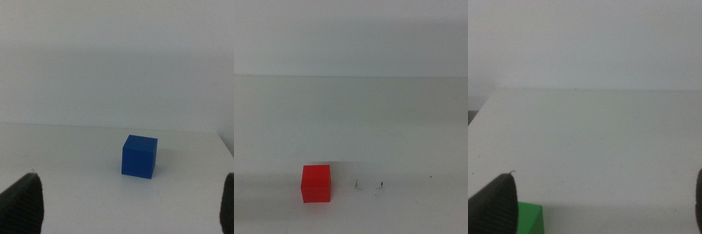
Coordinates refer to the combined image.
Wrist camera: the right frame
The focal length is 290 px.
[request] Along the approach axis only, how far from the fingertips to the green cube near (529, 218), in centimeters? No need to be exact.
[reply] ~12 centimeters
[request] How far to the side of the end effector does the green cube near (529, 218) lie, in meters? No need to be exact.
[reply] left by 0.07 meters
